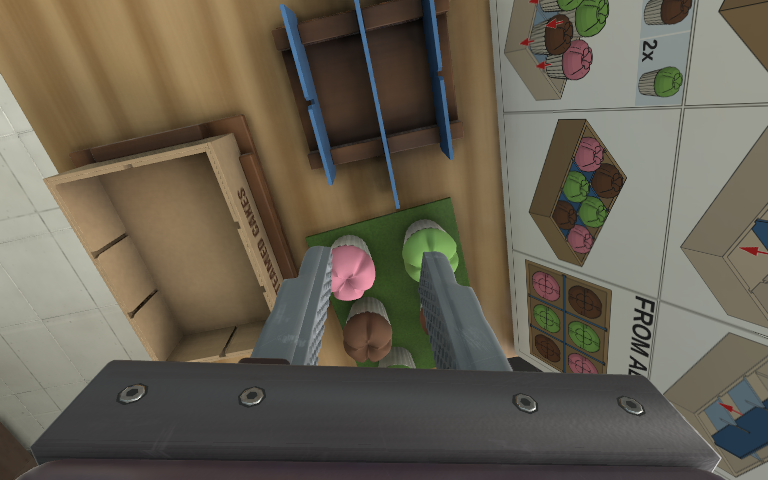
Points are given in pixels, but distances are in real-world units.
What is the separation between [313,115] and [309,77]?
0.129ft

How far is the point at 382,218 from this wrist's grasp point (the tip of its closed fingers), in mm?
201

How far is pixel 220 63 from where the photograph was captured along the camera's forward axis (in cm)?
30.5

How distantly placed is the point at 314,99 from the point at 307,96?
0.082 ft

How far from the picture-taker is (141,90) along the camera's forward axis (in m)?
0.311

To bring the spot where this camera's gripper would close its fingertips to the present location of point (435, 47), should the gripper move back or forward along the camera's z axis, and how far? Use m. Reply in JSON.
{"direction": "forward", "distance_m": 0.098}

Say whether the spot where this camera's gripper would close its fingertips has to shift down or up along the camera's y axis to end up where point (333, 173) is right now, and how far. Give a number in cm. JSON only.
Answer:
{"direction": "up", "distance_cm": 7.0}

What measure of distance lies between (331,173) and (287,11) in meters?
0.118

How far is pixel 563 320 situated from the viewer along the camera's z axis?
0.351 m

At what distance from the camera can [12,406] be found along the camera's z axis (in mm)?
1501

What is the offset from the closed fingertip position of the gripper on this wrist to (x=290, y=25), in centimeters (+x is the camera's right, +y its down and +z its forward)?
(-6.2, -16.3, 9.3)

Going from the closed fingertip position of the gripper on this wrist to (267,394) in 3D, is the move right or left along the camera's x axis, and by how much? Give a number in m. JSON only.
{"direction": "left", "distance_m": 0.018}

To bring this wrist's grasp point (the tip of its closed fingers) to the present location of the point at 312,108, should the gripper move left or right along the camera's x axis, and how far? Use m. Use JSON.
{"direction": "left", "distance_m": 0.051}

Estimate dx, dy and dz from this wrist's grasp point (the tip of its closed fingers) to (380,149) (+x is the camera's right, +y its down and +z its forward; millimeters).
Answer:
(0, -91, 155)

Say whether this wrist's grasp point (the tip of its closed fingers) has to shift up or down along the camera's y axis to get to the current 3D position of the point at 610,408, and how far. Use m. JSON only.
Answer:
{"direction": "down", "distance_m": 0.019}

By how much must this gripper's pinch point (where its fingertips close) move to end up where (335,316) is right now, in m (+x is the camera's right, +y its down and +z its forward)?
(-0.051, 0.073, 0.249)

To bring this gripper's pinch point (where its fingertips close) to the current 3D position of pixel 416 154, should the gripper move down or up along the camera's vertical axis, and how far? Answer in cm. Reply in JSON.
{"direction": "up", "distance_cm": 9.2}

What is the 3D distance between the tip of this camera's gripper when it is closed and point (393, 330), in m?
0.271

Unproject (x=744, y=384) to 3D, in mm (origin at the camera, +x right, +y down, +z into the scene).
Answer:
(235, 94, 239)

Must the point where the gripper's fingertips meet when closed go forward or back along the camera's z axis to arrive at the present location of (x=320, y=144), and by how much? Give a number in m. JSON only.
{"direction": "forward", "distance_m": 0.122}
